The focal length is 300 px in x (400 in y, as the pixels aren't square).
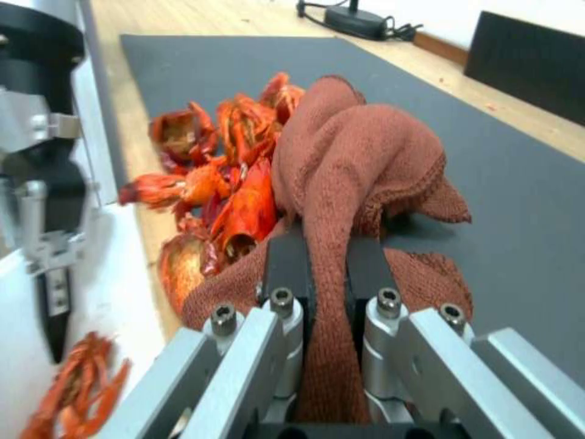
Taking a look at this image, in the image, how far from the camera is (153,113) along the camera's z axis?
10.45 inches

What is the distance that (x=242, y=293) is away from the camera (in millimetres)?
112

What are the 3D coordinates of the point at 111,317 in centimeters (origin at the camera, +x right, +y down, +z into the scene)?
(-16.1, 6.5, 26.4)

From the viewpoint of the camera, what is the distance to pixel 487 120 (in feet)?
1.27

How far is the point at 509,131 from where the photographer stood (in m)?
0.37

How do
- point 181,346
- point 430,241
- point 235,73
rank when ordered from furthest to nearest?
point 235,73 > point 430,241 > point 181,346

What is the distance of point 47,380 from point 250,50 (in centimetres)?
37.5

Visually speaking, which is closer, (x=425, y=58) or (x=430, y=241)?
(x=430, y=241)

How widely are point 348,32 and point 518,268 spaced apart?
0.55 m

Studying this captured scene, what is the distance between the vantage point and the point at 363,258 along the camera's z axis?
0.10 meters

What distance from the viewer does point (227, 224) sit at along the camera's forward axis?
15.4cm

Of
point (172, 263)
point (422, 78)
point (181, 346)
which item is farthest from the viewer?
point (422, 78)

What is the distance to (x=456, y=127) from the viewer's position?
13.87 inches

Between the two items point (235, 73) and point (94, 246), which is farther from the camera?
point (235, 73)

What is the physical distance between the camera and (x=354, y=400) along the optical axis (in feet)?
0.28

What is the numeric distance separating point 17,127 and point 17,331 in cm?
11.0

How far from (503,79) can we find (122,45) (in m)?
0.59

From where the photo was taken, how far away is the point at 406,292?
4.61 inches

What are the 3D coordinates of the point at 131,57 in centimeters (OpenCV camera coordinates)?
(-19.4, -14.8, 35.7)

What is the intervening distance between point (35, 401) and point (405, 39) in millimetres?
768

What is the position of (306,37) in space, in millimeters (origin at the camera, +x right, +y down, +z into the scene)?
(25, -257, 555)

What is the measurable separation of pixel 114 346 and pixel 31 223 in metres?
0.10

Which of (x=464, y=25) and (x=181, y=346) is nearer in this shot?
(x=181, y=346)
